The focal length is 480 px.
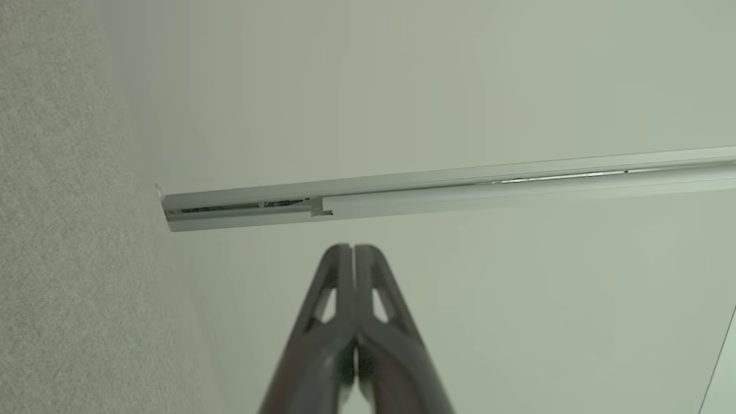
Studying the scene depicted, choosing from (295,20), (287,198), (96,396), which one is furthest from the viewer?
(287,198)

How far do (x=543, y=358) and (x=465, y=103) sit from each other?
55.1cm

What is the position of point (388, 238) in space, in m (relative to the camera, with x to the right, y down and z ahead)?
(0.036, 0.052, 0.801)

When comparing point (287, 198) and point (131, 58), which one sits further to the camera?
point (287, 198)

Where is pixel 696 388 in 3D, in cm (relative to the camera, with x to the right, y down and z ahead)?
(72.3, 40.0, 101.8)

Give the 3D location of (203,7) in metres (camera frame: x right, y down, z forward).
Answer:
(-0.217, -0.265, 0.636)

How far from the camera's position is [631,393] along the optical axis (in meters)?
1.007

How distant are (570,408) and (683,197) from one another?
504 mm

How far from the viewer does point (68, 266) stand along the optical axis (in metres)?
0.255

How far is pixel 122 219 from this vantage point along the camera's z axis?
331 millimetres

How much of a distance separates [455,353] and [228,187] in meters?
0.530

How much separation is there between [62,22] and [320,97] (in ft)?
1.432

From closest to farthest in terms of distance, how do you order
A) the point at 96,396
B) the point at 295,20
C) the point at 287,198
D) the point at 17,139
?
the point at 17,139
the point at 96,396
the point at 295,20
the point at 287,198

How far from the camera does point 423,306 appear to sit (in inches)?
33.81

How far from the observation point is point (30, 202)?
0.231 metres

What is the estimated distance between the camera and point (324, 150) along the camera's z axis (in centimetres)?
74.6

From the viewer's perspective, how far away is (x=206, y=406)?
47.0 cm

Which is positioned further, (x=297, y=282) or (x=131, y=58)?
(x=297, y=282)

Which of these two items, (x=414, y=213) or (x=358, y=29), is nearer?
(x=358, y=29)

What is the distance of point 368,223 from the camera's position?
79.5 cm

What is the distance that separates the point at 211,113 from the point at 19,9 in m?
0.464

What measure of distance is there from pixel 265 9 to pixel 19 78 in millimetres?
455

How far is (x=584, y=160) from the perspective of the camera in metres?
0.777
